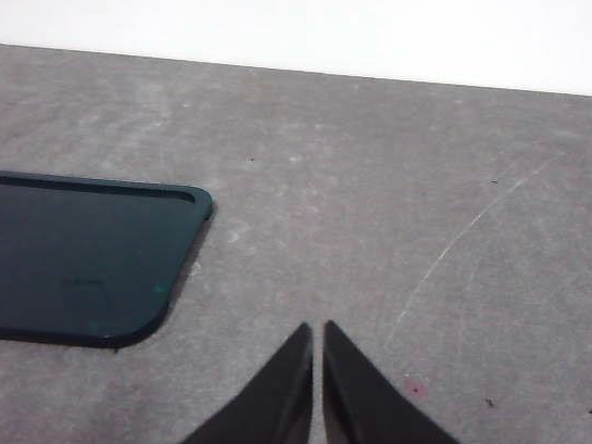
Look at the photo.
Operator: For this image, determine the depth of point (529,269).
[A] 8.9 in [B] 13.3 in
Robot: [B]
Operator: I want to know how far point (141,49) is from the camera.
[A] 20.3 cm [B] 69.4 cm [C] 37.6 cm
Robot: [B]
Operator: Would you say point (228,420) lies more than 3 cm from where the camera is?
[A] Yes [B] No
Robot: [A]
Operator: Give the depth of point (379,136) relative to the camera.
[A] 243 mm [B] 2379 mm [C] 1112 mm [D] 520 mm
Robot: [D]
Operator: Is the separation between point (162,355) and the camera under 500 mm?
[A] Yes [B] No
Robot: [A]
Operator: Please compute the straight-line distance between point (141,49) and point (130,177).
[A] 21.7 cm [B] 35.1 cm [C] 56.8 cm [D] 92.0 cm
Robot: [B]
